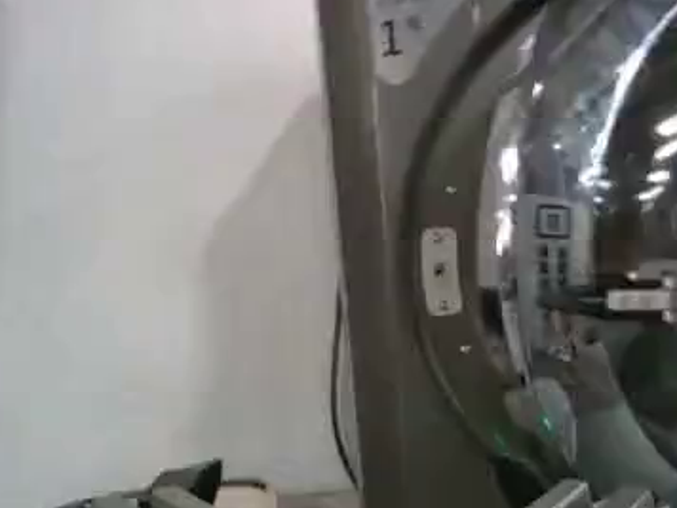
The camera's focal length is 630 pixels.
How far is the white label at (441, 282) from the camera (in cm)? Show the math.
Physical span ≈ 8.4 cm
Edges: (437, 228), (444, 315)
Span in pixels = √((444 - 437)² + (315 - 228)²) = 87 px
Depth = focal length · physical span / span in pixels = 630 · 8.4 / 87 = 60.8 cm
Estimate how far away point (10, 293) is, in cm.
136.6
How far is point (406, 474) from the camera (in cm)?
61.8
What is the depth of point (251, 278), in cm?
134.7
